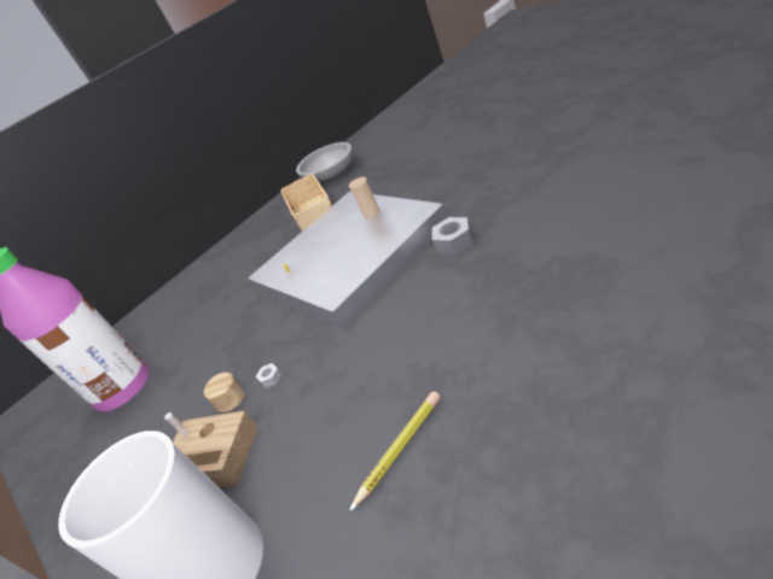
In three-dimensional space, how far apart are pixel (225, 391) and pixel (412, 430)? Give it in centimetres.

19.3 centimetres

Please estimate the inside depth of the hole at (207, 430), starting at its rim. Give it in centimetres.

0.9 centimetres

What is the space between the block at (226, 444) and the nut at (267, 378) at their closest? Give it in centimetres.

4.5 centimetres

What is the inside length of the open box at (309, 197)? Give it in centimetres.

9.9 centimetres

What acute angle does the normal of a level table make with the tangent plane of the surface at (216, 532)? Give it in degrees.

0 degrees

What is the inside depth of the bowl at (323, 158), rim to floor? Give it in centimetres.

2.6 centimetres

